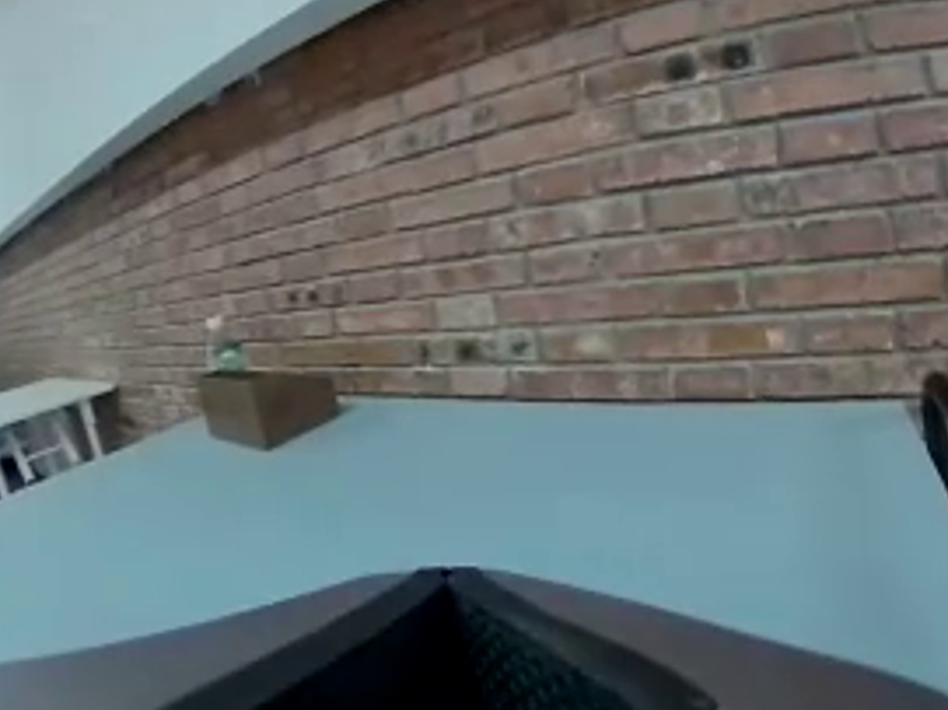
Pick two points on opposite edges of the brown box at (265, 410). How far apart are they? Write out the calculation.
Real size ~ 23.1 cm
Edge pixels: (204, 410), (337, 410)
Apparent size = 337 - 204 = 133 px
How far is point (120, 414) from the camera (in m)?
1.732
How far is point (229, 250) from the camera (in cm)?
114.7
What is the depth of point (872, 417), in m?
0.500
